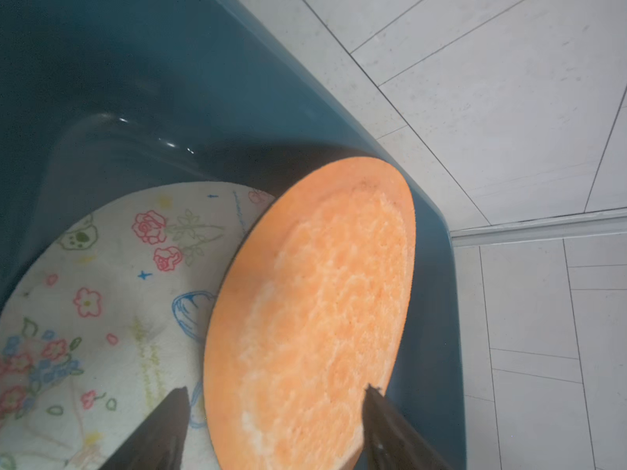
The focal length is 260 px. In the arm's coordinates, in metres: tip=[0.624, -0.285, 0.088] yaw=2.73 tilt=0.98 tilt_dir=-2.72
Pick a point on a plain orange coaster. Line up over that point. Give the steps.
Plain orange coaster: pixel (309, 317)
Going straight down, the gripper lands at: (233, 375)
Offset right in the picture ≈ 0.041 m
Offset up in the picture ≈ 0.021 m
Picture right, in the arm's axes = (cos(yaw), sin(yaw)) = (cos(2.73), sin(2.73)) = (-0.916, 0.400)
Picture up, in the arm's axes = (-sin(yaw), cos(yaw)) = (-0.400, -0.916)
Move = offset right × picture right + offset up × picture up = 0.041 × (-0.916, 0.400) + 0.021 × (-0.400, -0.916) = (-0.046, -0.003) m
Goal = tip + move = (0.624, -0.285) + (-0.046, -0.003) = (0.578, -0.288) m
Distance to move = √((-0.046)² + (-0.003)²) = 0.046 m
Lined up already (within 0.02 m)? 0.046 ≥ 0.02, so no
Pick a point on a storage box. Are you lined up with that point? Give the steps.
Storage box: pixel (154, 81)
Going straight down, the gripper lands at: (233, 375)
Offset right in the picture ≈ -0.042 m
Offset up in the picture ≈ 0.114 m
Picture right, in the arm's axes = (cos(yaw), sin(yaw)) = (cos(2.73), sin(2.73)) = (-0.916, 0.400)
Picture up, in the arm's axes = (-sin(yaw), cos(yaw)) = (-0.400, -0.916)
Move = offset right × picture right + offset up × picture up = -0.042 × (-0.916, 0.400) + 0.114 × (-0.400, -0.916) = (-0.007, -0.121) m
Goal = tip + move = (0.624, -0.285) + (-0.007, -0.121) = (0.617, -0.406) m
Distance to move = √((-0.007)² + (-0.121)²) = 0.121 m
Lined up (within 0.02 m)? 0.121 ≥ 0.02, so no
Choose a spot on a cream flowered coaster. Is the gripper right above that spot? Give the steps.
Cream flowered coaster: pixel (93, 304)
Going straight down, the gripper lands at: (233, 375)
Offset right in the picture ≈ -0.048 m
Offset up in the picture ≈ 0.028 m
Picture right, in the arm's axes = (cos(yaw), sin(yaw)) = (cos(2.73), sin(2.73)) = (-0.916, 0.400)
Picture up, in the arm's axes = (-sin(yaw), cos(yaw)) = (-0.400, -0.916)
Move = offset right × picture right + offset up × picture up = -0.048 × (-0.916, 0.400) + 0.028 × (-0.400, -0.916) = (0.033, -0.045) m
Goal = tip + move = (0.624, -0.285) + (0.033, -0.045) = (0.657, -0.330) m
Distance to move = √(0.033² + (-0.045)²) = 0.056 m
Lined up (within 0.02 m)? 0.056 ≥ 0.02, so no
